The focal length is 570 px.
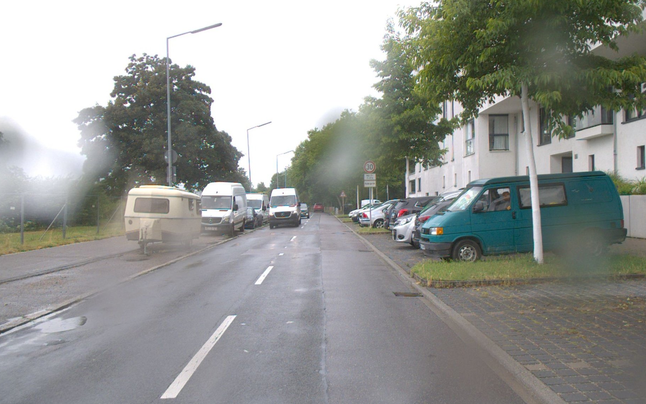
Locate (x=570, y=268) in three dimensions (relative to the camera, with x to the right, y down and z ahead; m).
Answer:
(4.62, 1.18, 10.55)

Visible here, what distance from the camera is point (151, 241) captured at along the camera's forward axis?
19279 millimetres

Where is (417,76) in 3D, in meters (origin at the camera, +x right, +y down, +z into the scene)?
(2.21, -2.80, 13.29)

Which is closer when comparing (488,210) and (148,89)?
(488,210)

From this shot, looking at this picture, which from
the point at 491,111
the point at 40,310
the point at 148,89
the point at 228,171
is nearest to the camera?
the point at 40,310

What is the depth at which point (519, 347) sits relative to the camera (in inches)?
232

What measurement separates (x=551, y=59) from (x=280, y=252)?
9.79 meters

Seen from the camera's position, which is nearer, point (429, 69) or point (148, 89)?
point (429, 69)

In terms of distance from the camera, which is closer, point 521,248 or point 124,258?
point 521,248

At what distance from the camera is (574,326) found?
6.55 metres

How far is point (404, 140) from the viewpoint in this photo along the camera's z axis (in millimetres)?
28467

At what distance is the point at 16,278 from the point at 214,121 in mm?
50949

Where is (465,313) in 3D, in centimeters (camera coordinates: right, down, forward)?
(192, 142, 763)

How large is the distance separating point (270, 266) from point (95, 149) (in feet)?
171

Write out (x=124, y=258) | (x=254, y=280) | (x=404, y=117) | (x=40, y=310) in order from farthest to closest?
(x=404, y=117)
(x=124, y=258)
(x=254, y=280)
(x=40, y=310)

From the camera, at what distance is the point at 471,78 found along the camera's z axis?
11.2 meters

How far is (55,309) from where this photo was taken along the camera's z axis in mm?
9302

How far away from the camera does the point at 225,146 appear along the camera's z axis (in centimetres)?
6256

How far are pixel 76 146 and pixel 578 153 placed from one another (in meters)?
51.4

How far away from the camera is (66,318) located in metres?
8.65

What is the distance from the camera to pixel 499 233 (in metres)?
12.8

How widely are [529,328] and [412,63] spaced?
301 inches

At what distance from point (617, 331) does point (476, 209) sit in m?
6.70
